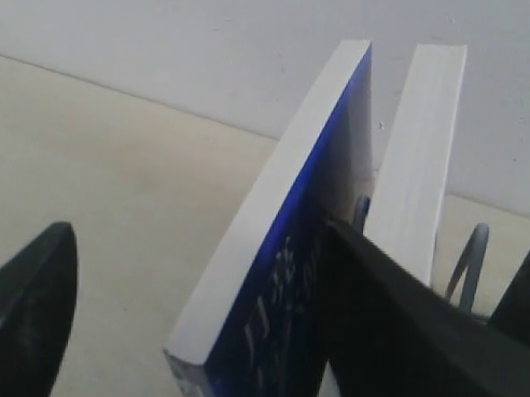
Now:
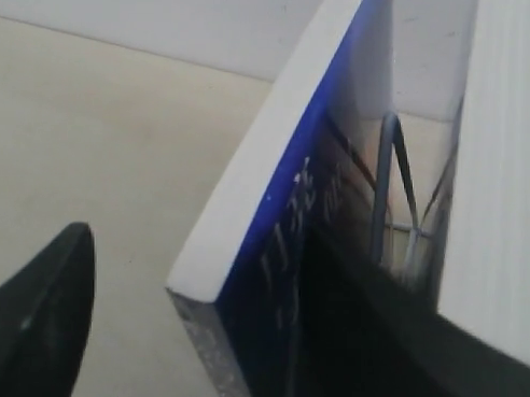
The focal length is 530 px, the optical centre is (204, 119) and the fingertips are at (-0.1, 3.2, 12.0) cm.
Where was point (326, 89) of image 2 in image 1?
[307, 174]
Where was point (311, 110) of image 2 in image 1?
[293, 193]
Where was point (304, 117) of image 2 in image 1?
[286, 200]
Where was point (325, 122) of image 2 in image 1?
[306, 202]
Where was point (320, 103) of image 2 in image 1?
[301, 187]
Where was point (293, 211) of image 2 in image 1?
[274, 285]
